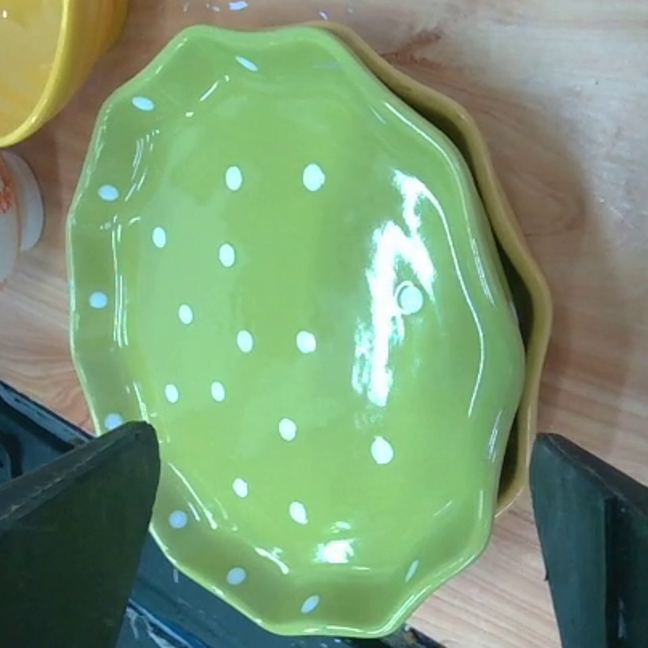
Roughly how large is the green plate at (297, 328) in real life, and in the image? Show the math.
Physical span ≈ 18.9 cm
Edge pixels: (193, 27), (393, 630)
Span in the image = √((393 - 193)² + (630 - 27)²) = 635 px
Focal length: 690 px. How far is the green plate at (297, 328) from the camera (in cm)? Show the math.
Depth = focal length · physical span / span in the image = 690 · 18.9 / 635 = 20.5 cm
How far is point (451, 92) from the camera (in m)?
0.200
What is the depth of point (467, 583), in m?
0.243
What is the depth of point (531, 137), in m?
0.190
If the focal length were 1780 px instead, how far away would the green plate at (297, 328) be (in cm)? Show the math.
Depth = focal length · physical span / span in the image = 1780 · 18.9 / 635 = 53.0 cm
